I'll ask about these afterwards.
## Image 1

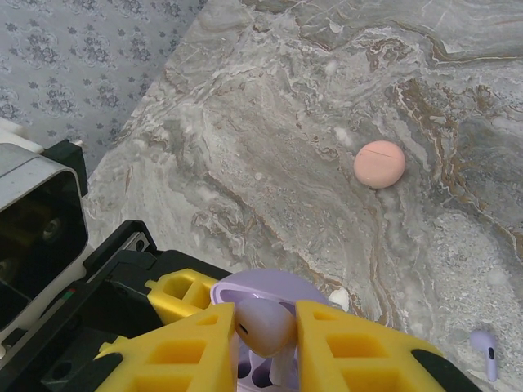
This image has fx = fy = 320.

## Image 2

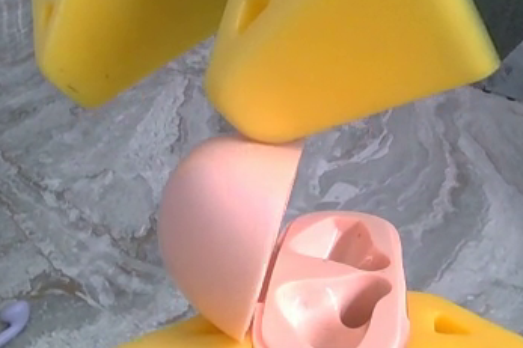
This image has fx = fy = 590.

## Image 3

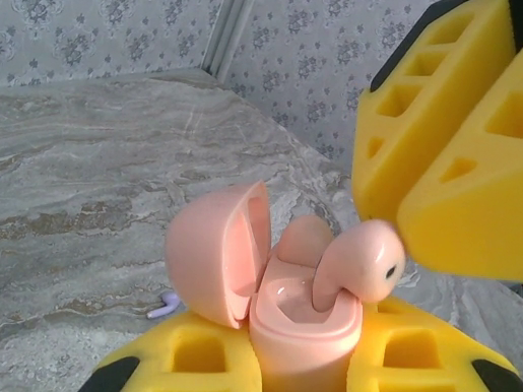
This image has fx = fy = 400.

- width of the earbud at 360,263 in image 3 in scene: 0.7 inches
